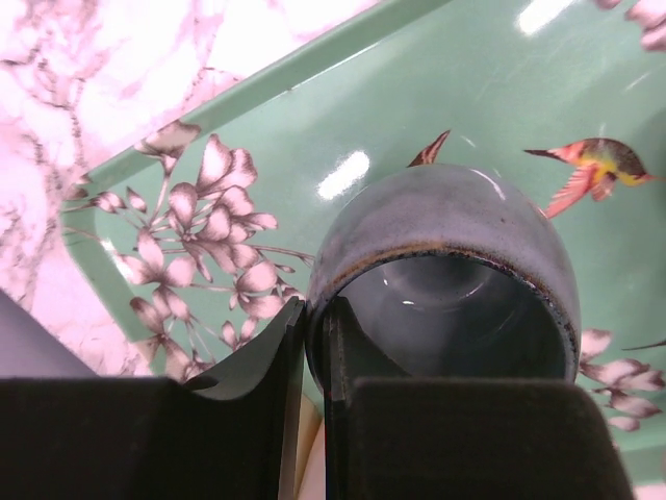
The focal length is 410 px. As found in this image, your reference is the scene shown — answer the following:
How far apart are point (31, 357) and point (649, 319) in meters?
0.43

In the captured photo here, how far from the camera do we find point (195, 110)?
20.8 cm

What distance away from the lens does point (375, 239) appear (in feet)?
0.38

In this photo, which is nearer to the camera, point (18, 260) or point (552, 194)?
point (552, 194)

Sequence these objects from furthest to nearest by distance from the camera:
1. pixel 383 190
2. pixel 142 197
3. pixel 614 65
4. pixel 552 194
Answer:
pixel 142 197 > pixel 552 194 > pixel 614 65 > pixel 383 190

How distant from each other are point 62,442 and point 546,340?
0.459 feet

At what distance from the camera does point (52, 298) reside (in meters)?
0.30

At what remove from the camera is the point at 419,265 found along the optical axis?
185 mm

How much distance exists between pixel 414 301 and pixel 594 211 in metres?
0.10

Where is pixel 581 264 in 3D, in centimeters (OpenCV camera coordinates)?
(13.0, 0.5, 21.5)

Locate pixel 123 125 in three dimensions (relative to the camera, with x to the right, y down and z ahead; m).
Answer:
(-0.125, -0.076, 0.237)

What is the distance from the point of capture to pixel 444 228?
11.1 cm

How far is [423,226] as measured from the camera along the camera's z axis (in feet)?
0.37

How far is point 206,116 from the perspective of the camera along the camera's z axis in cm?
21.2

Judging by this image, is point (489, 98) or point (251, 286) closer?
point (489, 98)

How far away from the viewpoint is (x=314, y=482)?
0.22 metres

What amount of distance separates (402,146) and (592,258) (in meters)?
0.12
